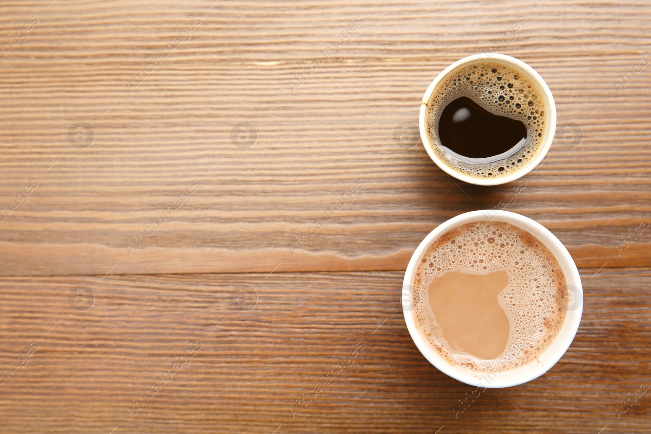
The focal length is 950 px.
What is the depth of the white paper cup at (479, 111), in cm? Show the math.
Endpoints: (419, 118), (556, 118)
Physical size ≈ 7.3 cm
Size in the image = 556 - 419 = 137 px
Depth = focal length · physical size / size in the image = 950 · 7.3 / 137 = 50.6 cm
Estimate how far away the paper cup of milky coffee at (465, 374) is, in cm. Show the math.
Endpoints: (402, 298), (583, 298)
Physical size ≈ 9.5 cm
Size in the image = 583 - 402 = 181 px
Depth = focal length · physical size / size in the image = 950 · 9.5 / 181 = 49.9 cm
